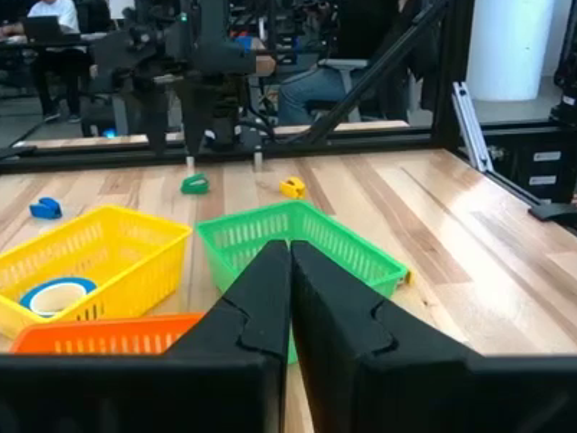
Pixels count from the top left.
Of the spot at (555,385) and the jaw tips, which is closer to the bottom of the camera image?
The spot at (555,385) is closer to the bottom edge than the jaw tips.
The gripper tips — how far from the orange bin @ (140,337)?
The gap is 8.4 inches.
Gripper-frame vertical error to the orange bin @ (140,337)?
The gripper should go 5.4 inches down.
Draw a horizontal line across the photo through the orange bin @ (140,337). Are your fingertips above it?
Yes.
